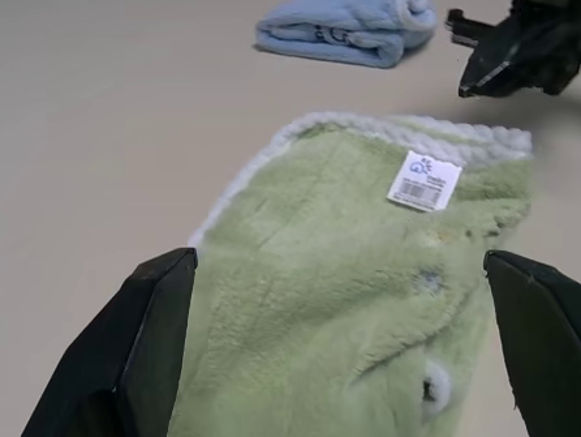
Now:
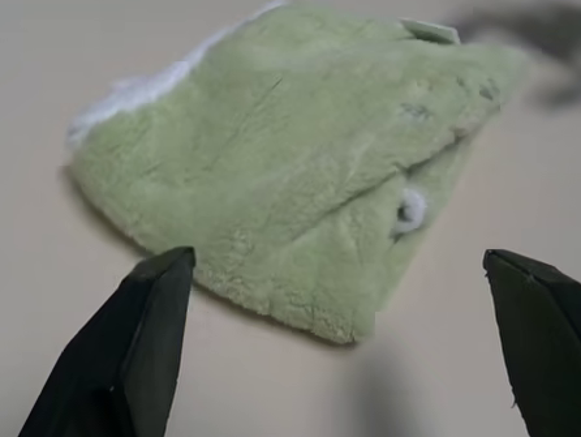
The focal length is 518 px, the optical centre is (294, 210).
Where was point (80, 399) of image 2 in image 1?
on the gripper
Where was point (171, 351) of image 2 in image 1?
on the gripper
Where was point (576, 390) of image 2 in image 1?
on the gripper
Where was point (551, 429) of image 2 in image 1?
on the gripper
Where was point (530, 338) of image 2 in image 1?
on the gripper
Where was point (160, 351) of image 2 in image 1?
on the gripper
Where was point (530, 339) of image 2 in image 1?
on the gripper
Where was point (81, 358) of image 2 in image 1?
on the gripper
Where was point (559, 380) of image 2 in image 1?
on the gripper
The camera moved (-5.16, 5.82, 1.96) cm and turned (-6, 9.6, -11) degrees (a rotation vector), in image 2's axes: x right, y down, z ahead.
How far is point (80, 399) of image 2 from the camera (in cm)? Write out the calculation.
Match in image 1: it moves with the camera, so can't triangulate
Depth ≈ 6.7 cm
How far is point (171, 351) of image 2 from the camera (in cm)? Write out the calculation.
Match in image 1: it moves with the camera, so can't triangulate
Depth ≈ 9.7 cm
